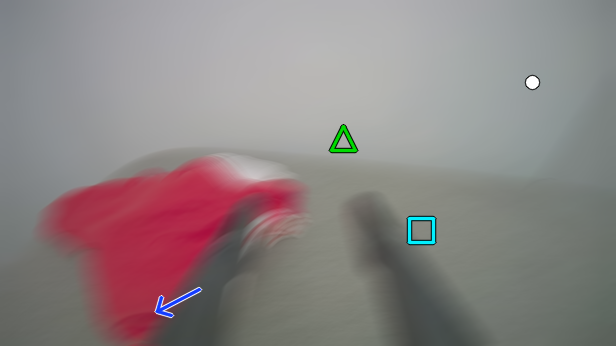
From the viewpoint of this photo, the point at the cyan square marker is 295 mm away.
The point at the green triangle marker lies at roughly 589 mm from the camera.
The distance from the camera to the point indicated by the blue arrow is 166 mm.
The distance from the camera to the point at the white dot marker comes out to 528 mm.
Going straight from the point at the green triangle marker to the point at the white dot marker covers 456 mm.
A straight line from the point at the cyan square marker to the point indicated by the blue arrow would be 282 mm long.
